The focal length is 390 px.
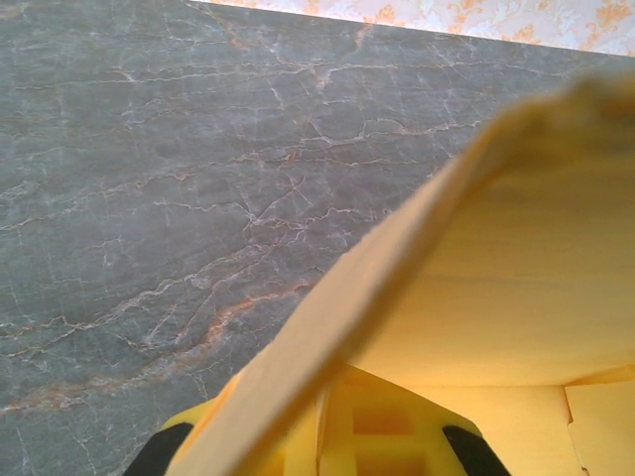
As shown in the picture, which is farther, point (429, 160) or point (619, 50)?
point (619, 50)

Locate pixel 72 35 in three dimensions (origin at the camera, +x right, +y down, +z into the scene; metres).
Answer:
(-0.176, -0.149, 0.283)

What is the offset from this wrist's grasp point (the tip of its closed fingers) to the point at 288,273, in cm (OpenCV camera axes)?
(-1.5, -1.6, 12.0)

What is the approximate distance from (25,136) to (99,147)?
0.144 ft

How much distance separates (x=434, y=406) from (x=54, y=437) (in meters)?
0.168

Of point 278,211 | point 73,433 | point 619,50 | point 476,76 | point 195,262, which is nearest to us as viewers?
point 73,433

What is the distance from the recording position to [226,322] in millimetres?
196

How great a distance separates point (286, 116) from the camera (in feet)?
0.894

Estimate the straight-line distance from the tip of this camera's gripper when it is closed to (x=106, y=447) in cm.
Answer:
12.4

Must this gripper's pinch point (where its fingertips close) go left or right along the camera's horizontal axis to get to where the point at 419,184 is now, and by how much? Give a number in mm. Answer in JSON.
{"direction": "right", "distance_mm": 69}

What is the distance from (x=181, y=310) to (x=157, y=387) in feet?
0.121

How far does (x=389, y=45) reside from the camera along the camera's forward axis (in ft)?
1.090

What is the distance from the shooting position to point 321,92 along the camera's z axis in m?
0.290

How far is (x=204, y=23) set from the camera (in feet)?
1.022

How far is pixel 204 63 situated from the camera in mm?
287

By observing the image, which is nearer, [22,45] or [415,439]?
[415,439]

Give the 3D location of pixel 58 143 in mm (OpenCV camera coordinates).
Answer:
(-154, -58, 234)

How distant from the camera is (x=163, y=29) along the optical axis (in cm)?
30.1

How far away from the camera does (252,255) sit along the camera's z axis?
216mm

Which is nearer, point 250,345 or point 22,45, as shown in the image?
point 250,345

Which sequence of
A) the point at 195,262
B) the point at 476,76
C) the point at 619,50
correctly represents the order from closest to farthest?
the point at 195,262 → the point at 476,76 → the point at 619,50

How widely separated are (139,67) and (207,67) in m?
0.048

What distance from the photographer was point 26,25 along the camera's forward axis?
0.921 ft

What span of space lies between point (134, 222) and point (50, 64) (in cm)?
14.6

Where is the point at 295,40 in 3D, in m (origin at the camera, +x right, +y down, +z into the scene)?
(-0.014, -0.162, 0.317)

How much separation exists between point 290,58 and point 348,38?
61mm

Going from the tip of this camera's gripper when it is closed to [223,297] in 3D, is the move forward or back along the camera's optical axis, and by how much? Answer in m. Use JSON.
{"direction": "forward", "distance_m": 0.108}
